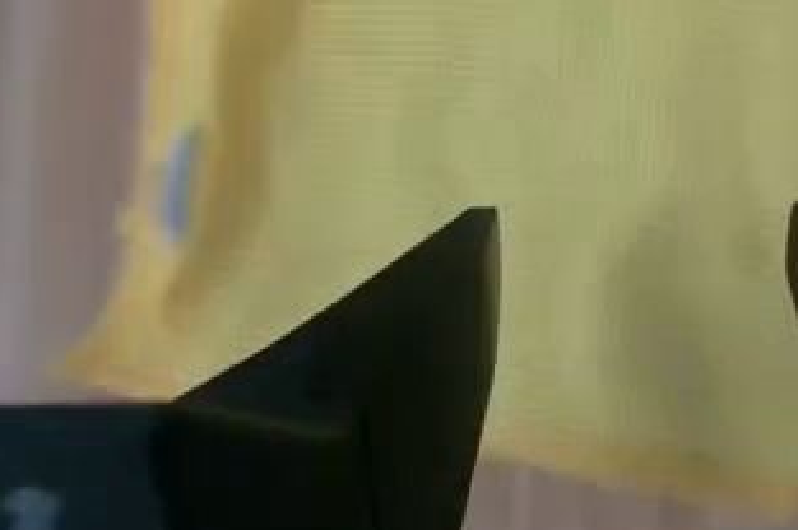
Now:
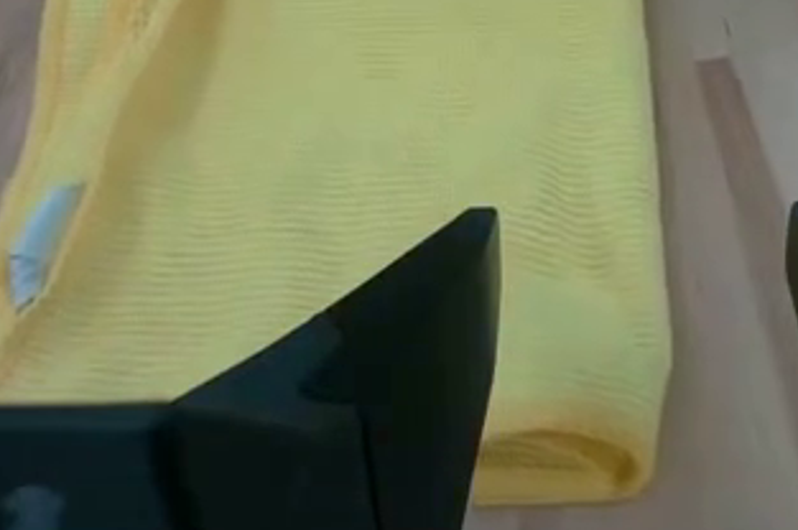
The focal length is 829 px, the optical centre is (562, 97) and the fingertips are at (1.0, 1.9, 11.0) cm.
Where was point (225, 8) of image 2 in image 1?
out of view
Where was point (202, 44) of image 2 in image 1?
out of view
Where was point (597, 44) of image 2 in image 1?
out of view
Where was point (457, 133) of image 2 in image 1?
[586, 13]
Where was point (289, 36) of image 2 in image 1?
out of view
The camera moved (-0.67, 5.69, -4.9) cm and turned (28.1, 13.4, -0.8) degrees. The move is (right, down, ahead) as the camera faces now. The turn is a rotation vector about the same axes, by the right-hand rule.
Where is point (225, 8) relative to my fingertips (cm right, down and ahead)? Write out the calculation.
In image 1: out of view, so can't triangulate
Depth by eye ~ 20.6 cm
Right of the camera = (x - centre x) * depth / focal length = (225 - 562) * 20.6 / 829 = -8.4 cm
Down from the camera = (y - centre y) * depth / focal length = (8 - 97) * 20.6 / 829 = -2.2 cm
From the fingertips = (right, down, depth) - fingertips = (-8.4, -2.2, 20.6) - (1.0, 1.9, 11.0) = (-9.4, -4.1, 9.6) cm
If I closed now, would that point be between the fingertips? no
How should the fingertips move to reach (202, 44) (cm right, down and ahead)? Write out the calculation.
In image 1: out of view, so can't triangulate
Depth by eye ~ 20.0 cm
Right of the camera = (x - centre x) * depth / focal length = (202 - 562) * 20.0 / 829 = -8.7 cm
Down from the camera = (y - centre y) * depth / focal length = (44 - 97) * 20.0 / 829 = -1.3 cm
From the fingertips = (right, down, depth) - fingertips = (-8.7, -1.3, 20.0) - (1.0, 1.9, 11.0) = (-9.7, -3.2, 9.0) cm
If I closed now, would that point be between the fingertips? no
